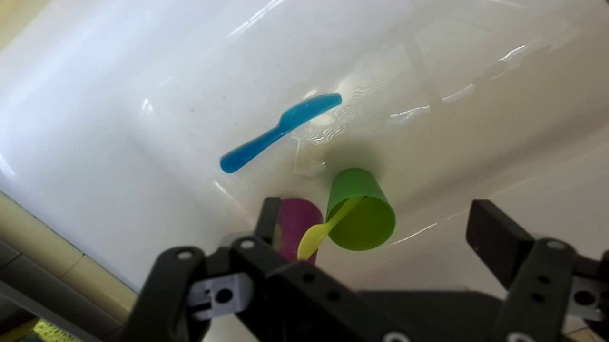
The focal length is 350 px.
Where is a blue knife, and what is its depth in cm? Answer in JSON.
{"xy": [280, 130], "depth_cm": 41.7}
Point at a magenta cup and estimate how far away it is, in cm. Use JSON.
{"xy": [298, 219], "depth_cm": 43.7}
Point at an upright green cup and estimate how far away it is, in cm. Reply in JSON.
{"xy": [366, 226], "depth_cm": 41.8}
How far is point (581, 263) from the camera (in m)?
0.112
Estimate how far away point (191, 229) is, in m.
0.414
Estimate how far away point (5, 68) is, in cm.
23.2
